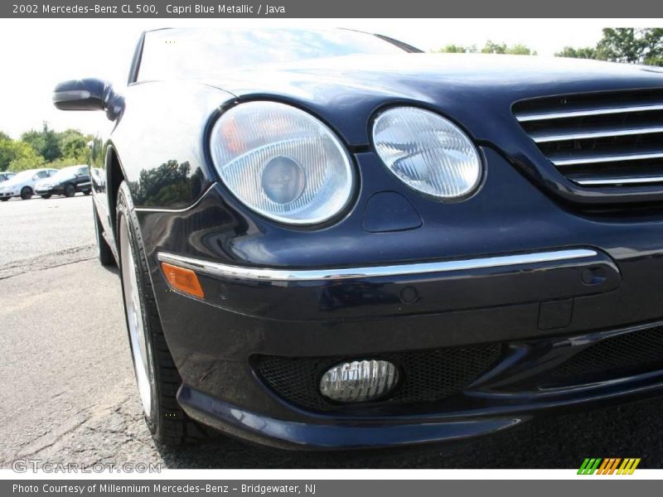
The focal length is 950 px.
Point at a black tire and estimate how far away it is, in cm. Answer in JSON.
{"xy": [156, 344], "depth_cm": 175.5}
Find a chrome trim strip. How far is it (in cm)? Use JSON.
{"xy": [372, 272], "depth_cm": 147.6}
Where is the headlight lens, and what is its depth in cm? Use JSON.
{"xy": [282, 161], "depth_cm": 157.3}
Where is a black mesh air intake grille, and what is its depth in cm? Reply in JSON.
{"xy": [411, 365], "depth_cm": 156.9}
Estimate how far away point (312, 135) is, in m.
1.580
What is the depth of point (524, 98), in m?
1.644
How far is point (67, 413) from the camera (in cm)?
216.7
